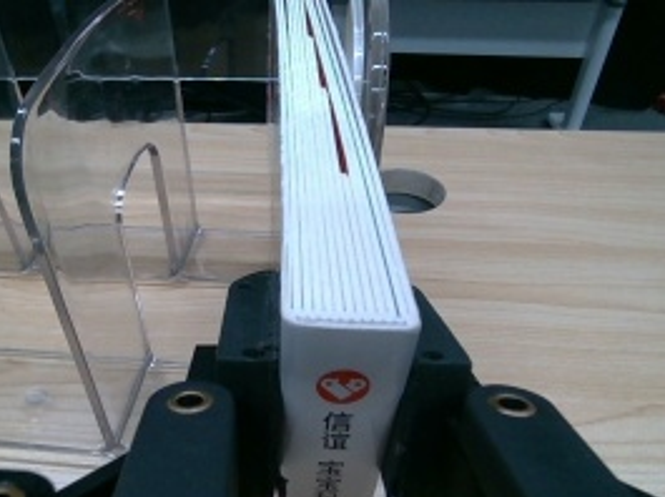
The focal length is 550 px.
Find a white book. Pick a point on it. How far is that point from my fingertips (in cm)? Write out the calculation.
Where the fingertips would meet: pixel (318, 332), depth ~ 11.2 cm
White book: pixel (347, 307), depth ~ 6.8 cm
Ahead = object depth - fingertip depth = 6.8 - 11.2 = -4.4 cm
Right of the fingertips ~ 0.0 cm
Down from the fingertips ~ -0.6 cm
Total distance = sqrt(ahead**2 + right**2 + down**2) = sqrt((-4.4)**2 + 0.0**2 + (-0.6)**2) = 4.4 cm
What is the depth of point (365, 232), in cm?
7.9
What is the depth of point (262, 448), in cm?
7.9
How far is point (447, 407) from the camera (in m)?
0.075
